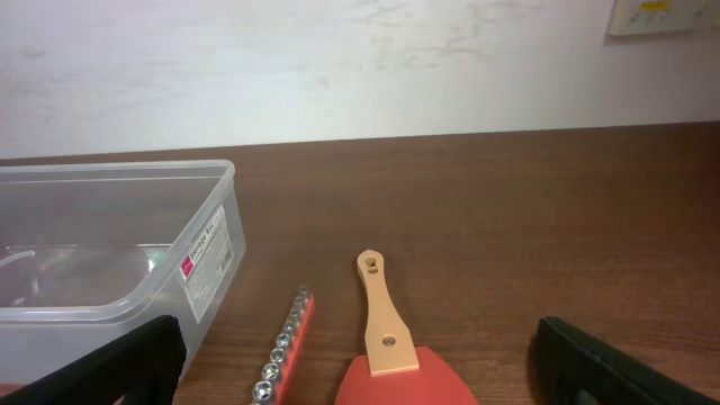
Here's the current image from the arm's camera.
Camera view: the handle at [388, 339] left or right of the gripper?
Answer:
right
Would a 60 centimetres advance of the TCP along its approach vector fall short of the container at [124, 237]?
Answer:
no
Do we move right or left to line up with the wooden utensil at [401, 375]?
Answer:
right
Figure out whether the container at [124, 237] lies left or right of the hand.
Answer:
left
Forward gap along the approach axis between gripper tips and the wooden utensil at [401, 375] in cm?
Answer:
10.9
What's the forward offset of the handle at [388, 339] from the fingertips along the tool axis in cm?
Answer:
13.8
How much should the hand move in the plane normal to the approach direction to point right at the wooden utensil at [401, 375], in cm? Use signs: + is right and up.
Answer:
3.0, -14.4
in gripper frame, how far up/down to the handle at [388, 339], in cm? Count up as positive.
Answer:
-14.1
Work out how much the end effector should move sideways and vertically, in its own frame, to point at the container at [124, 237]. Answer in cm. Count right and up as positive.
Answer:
-25.7, -13.1
